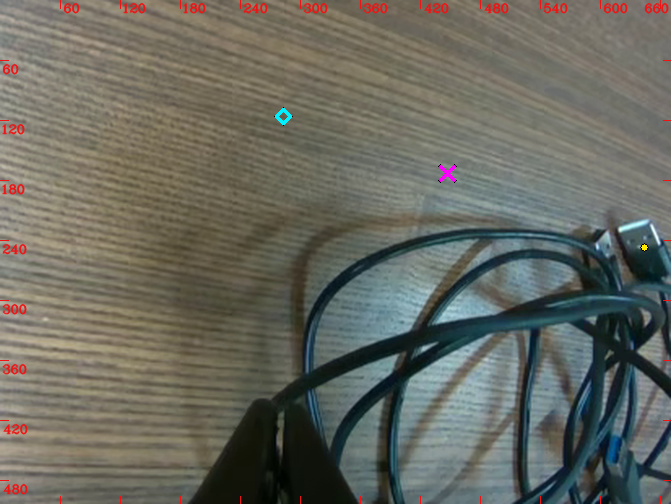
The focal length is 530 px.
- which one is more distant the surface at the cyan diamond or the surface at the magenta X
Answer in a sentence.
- Between the surface at the cyan diamond and the surface at the magenta X, the one lying at greater depth is the surface at the magenta X.
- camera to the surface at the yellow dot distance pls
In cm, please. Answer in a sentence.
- The surface at the yellow dot has a depth from the camera of 23.8 cm.
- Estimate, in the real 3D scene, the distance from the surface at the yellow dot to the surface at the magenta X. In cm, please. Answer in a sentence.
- The estimated distance from the surface at the magenta X to the surface at the yellow dot is 11.0 cm.
